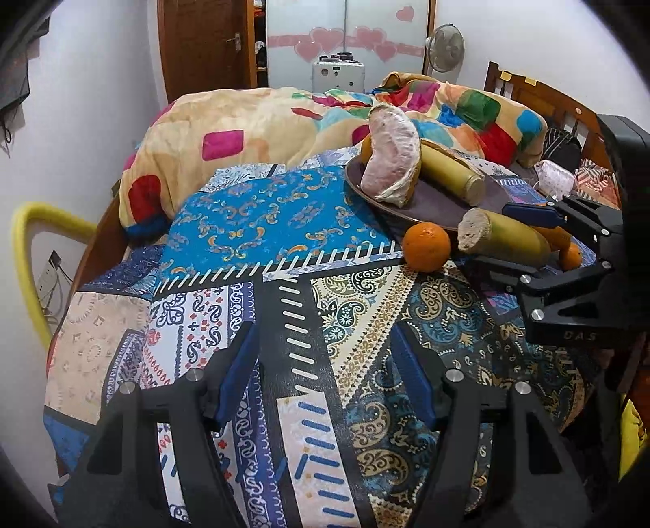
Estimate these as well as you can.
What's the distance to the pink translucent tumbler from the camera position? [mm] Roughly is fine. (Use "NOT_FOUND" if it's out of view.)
NOT_FOUND
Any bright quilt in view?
yes
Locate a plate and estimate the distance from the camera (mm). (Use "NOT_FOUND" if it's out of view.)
(430, 199), 243 millimeters
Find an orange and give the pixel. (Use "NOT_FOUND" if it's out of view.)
(426, 247)
